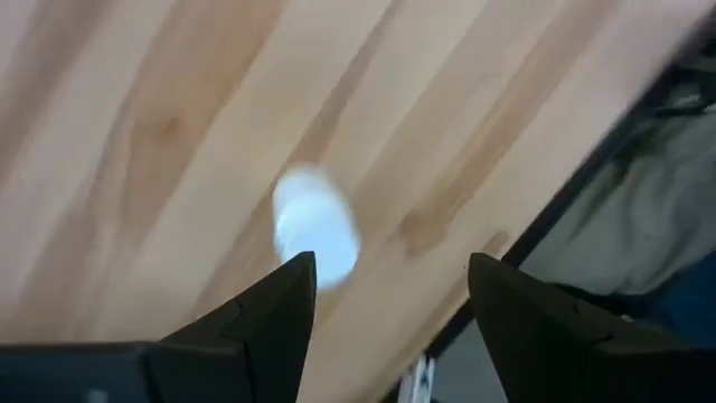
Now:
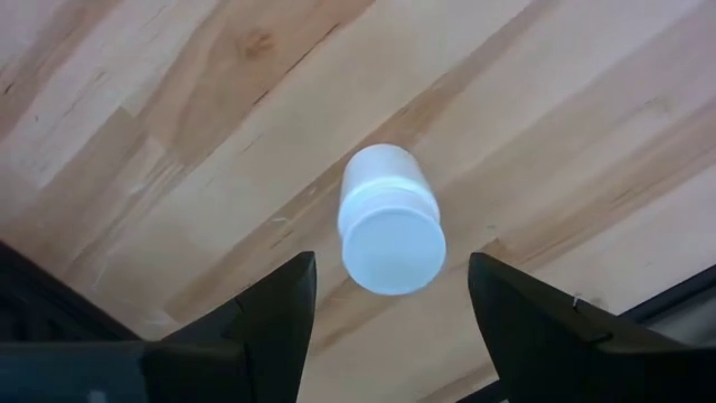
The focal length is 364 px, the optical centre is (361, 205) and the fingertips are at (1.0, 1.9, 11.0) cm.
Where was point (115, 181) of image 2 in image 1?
[84, 266]
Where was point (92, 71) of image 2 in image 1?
[32, 186]
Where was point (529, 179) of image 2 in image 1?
[418, 159]
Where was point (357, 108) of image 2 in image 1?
[267, 145]
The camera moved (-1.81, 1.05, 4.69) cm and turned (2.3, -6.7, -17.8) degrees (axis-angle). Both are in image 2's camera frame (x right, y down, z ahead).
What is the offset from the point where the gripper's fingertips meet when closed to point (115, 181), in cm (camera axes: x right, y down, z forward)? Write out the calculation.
Same point in image 1: (84, 266)
Lens distortion: small, but the shift is too small to rely on once the turn is undone
Estimated depth: about 19.6 cm
Right of the camera: about -13.4 cm
Down from the camera: about -1.3 cm
Offset = (right, down, depth) - fingertips = (-13.4, -1.3, 19.6) - (1.0, 1.9, 11.0) = (-14.4, -3.2, 8.6) cm
Is that point where the fingertips would close? no
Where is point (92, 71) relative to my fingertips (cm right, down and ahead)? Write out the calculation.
Same point in image 1: (32, 186)
Lens distortion: small
Without the rotation = (32, 186) rotated by (-2.3, 6.7, 17.8) degrees = (120, 117)
Disparity in y = 117 - 71 = 46 px
Pixels from centre = 117 - 205 = -88 px
Depth = (focal length * move down - pixels from centre * move ahead) / disparity = (364 * 1.05 - (-88) * 4.69) / 46 = (382.2 - (-412.72)) / 46 = 794.92 / 46 = 17.3 cm
Right of the camera: about -13.0 cm
Down from the camera: about -6.5 cm
Offset = (right, down, depth) - fingertips = (-13.0, -6.5, 17.3) - (1.0, 1.9, 11.0) = (-14.0, -8.4, 6.3) cm
Is that point where the fingertips would close? no
